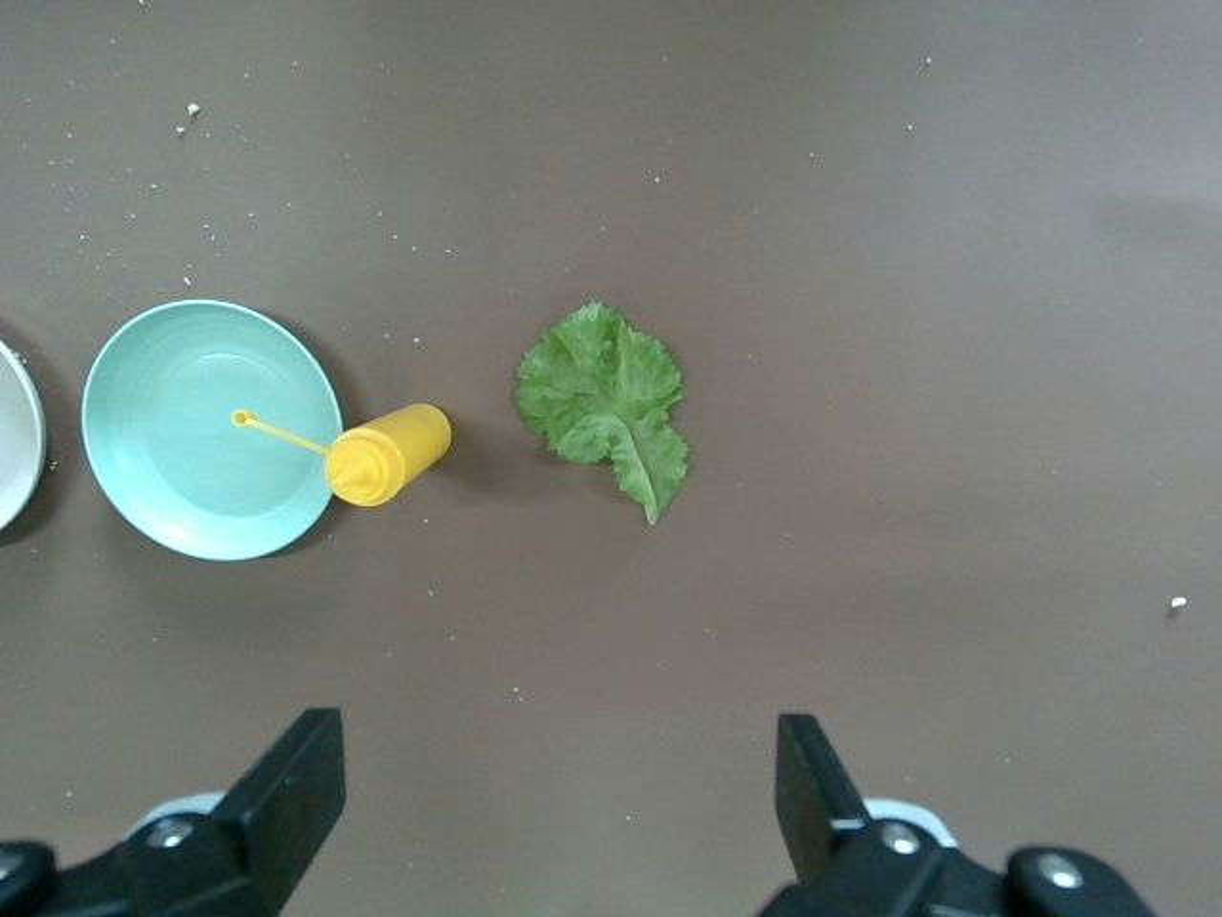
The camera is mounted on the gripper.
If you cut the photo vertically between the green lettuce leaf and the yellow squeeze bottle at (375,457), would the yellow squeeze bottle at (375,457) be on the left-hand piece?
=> Yes.
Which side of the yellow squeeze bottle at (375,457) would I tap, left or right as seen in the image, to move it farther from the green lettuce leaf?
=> Right.
